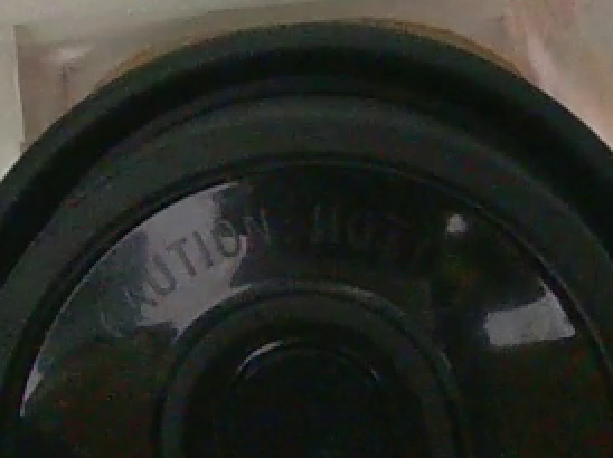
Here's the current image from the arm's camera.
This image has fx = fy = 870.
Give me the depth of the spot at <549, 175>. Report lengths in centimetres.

9.2 centimetres

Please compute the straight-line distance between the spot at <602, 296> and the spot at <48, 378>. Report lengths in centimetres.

5.2 centimetres

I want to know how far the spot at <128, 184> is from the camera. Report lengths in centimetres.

8.2 centimetres

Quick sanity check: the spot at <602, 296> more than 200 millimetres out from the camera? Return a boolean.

false

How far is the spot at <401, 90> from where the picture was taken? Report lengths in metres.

0.090 metres

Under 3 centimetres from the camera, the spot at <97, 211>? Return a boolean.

false

